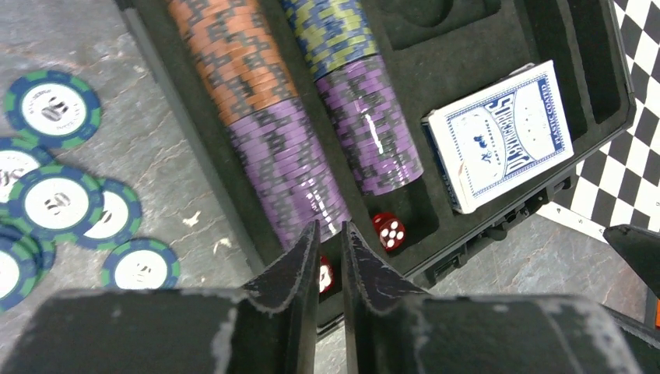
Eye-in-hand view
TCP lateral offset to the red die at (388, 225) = right 34 mm
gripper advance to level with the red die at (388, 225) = 29 mm
